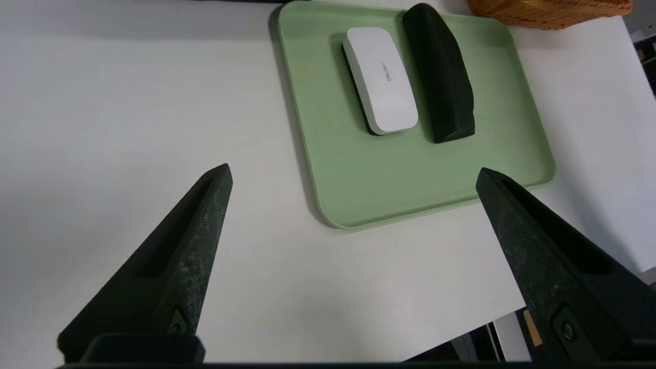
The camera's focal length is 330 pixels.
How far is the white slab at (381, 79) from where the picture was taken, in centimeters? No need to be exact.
37 cm or so.
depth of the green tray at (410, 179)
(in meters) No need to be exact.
About 0.39 m from the camera.
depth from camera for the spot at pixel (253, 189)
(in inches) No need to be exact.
Looks like 13 in.
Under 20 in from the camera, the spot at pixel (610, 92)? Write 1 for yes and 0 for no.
0
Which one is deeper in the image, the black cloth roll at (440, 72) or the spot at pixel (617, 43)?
My answer is the spot at pixel (617, 43).
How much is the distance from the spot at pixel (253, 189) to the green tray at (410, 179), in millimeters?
Best guess: 183 mm.
